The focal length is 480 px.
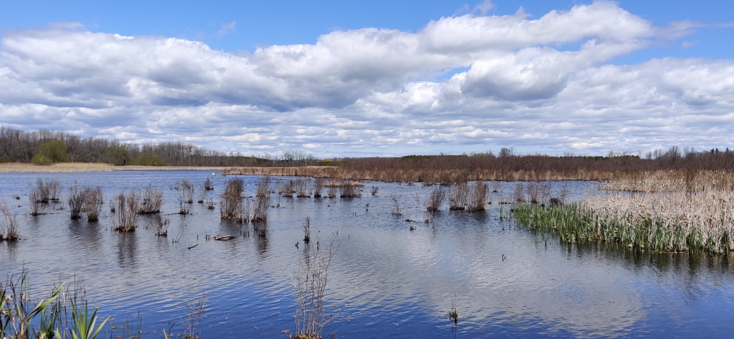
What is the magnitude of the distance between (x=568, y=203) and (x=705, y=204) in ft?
35.1

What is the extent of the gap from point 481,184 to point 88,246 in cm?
1940

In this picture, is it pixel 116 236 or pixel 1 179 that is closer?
pixel 116 236

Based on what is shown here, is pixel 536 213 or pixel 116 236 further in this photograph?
pixel 536 213

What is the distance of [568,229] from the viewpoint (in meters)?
16.9

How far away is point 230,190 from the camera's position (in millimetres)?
26246

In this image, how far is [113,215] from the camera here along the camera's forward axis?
72.1ft

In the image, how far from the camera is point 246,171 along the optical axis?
73.7 metres

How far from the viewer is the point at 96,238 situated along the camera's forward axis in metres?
16.6

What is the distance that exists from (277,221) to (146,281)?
1047 cm

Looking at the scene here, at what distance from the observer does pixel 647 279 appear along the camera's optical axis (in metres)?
11.1

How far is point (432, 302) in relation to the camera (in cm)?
948

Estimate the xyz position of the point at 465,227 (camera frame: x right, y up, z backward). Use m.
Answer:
(4.10, -2.39, -19.73)

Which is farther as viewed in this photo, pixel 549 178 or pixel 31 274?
pixel 549 178

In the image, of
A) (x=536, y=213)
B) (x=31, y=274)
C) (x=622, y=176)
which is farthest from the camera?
(x=622, y=176)

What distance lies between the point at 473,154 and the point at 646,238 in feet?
188

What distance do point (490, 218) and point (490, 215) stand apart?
1.17 meters

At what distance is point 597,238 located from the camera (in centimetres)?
1613

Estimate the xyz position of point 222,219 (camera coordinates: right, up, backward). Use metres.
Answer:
(-6.53, -2.25, -21.77)

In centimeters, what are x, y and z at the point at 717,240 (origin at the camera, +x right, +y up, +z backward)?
(1011, -204, -1352)

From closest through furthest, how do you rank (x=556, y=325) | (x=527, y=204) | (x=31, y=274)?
(x=556, y=325), (x=31, y=274), (x=527, y=204)

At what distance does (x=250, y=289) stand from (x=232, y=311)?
146cm

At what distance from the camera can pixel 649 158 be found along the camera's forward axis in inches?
2545
